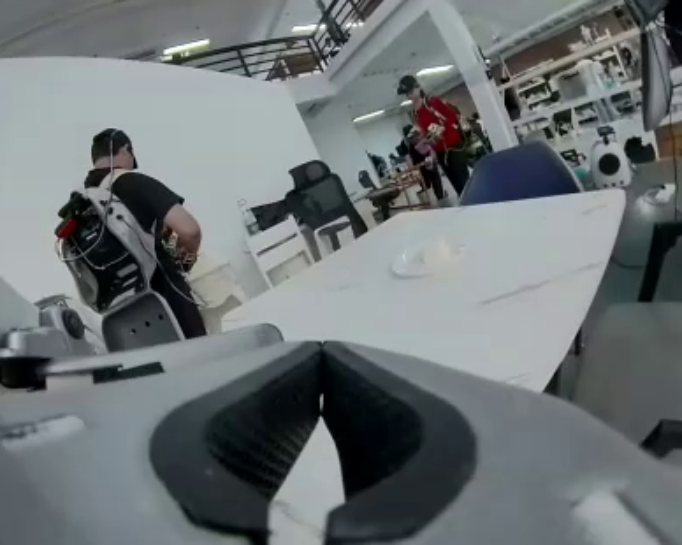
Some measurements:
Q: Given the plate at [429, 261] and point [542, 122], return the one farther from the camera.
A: That would be point [542, 122].
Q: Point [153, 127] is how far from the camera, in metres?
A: It's about 1.623 m away.
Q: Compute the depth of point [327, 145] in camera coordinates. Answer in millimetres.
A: Its depth is about 4891 mm.
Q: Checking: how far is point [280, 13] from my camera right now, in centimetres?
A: Around 369.0 cm.
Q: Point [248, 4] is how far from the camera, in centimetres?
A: That's 356.0 cm.
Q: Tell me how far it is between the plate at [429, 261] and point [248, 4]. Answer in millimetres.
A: approx 6566 mm
